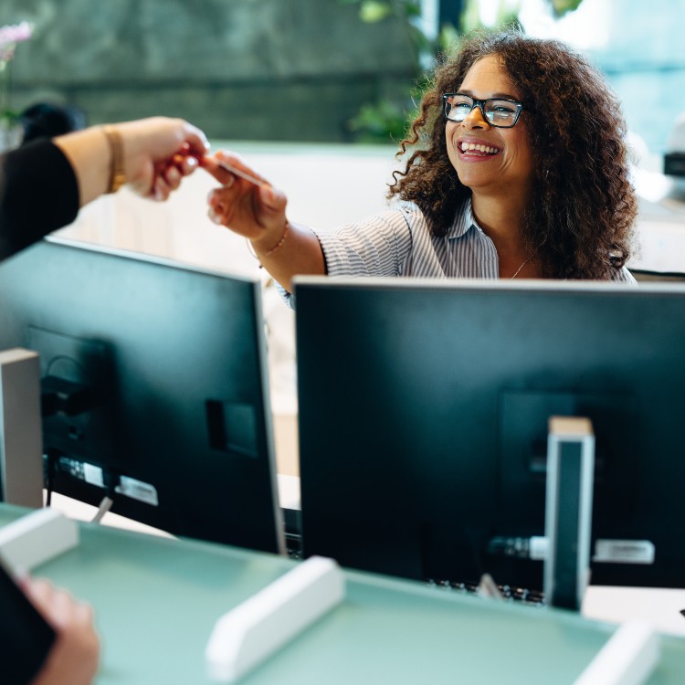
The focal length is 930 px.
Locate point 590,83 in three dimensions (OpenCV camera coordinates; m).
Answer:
(0.52, -0.54, 1.94)

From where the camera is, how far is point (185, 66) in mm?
4328

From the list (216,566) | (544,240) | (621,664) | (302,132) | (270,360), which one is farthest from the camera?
(302,132)

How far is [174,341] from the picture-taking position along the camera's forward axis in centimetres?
116

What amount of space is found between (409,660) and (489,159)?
1.14m

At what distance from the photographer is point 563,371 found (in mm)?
1025

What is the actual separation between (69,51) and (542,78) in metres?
3.27

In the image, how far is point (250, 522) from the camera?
117 cm

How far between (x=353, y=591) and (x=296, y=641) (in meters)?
0.12

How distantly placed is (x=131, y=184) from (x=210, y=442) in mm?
379

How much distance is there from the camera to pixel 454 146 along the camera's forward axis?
189cm

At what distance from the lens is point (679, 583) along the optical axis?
1.10m

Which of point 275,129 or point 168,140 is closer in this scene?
point 168,140

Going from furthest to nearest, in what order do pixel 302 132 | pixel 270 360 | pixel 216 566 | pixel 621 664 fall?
pixel 302 132, pixel 270 360, pixel 216 566, pixel 621 664

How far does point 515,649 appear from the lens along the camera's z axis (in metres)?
1.00

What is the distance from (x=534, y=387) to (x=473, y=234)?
37.6 inches

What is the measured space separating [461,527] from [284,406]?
2026 mm

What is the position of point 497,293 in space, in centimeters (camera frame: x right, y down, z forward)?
(17, -5, 101)

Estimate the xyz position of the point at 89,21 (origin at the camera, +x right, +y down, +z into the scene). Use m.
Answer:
(-1.20, -1.53, 4.41)

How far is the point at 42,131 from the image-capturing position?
10.9 ft

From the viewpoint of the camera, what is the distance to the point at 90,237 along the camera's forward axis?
3.75m

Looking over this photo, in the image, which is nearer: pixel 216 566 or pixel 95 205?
pixel 216 566

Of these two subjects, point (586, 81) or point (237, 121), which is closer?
point (586, 81)
